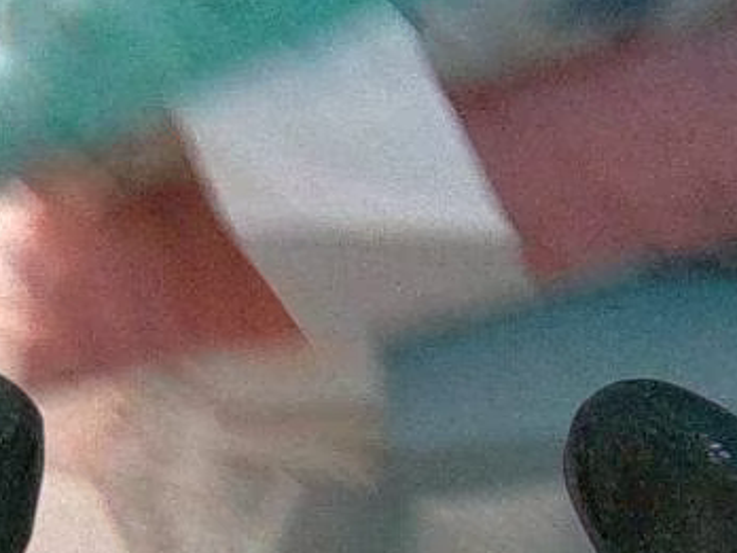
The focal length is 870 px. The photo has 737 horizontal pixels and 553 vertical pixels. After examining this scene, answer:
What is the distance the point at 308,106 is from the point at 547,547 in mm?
477

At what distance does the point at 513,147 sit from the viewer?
19.8cm

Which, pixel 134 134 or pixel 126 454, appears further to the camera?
pixel 126 454

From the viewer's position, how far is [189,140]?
15.2 cm

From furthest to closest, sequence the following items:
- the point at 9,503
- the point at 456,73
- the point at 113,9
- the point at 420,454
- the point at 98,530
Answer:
1. the point at 98,530
2. the point at 420,454
3. the point at 456,73
4. the point at 113,9
5. the point at 9,503

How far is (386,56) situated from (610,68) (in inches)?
2.83

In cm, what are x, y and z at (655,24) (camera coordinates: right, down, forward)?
(6.0, -5.3, 19.8)

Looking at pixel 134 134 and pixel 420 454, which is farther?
pixel 420 454

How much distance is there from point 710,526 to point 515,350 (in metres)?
0.17

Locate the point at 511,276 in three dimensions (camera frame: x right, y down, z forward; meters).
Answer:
(0.026, 0.000, 0.162)

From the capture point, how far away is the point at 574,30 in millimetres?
188

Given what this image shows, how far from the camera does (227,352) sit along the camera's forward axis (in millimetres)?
202

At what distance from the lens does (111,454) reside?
548 mm

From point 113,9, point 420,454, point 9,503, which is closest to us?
point 9,503

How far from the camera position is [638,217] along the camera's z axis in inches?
8.57

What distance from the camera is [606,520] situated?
96 millimetres

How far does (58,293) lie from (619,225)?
0.439 feet

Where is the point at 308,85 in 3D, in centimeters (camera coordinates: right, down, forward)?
(-1.0, -3.1, 14.6)

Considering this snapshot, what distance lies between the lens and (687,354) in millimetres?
260

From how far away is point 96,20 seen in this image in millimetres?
139

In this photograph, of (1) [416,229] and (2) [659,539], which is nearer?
(2) [659,539]

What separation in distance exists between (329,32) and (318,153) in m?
0.02

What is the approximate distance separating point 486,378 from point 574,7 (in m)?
0.10
